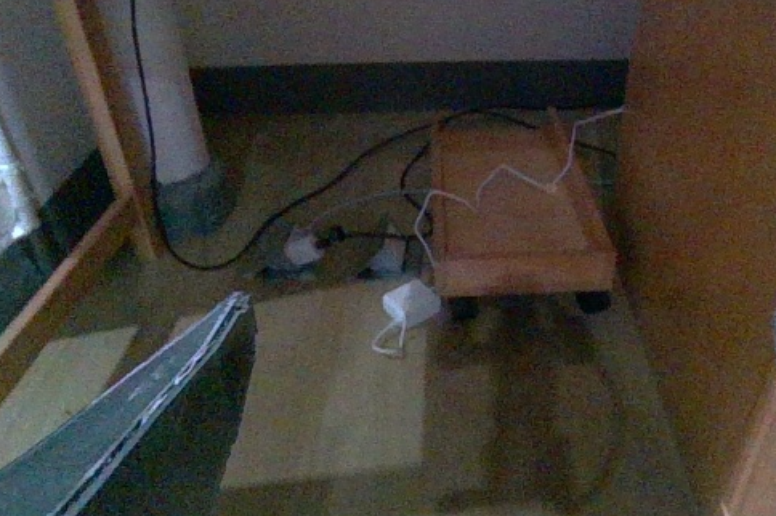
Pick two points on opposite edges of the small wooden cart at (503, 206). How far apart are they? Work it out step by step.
True span ≈ 26.5 cm
Edges: (428, 210), (597, 202)
Span in the image = √((597 - 428)² + (210 - 202)²) = 169 px
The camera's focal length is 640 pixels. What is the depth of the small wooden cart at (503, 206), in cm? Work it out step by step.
Depth = focal length × true span / span in the image = 640 × 26.5 / 169 = 100.4 cm
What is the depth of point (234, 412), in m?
0.094
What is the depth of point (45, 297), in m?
0.823
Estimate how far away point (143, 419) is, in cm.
7.2
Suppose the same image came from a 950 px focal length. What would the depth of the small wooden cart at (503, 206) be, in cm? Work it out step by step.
Depth = focal length × true span / span in the image = 950 × 26.5 / 169 = 149.0 cm
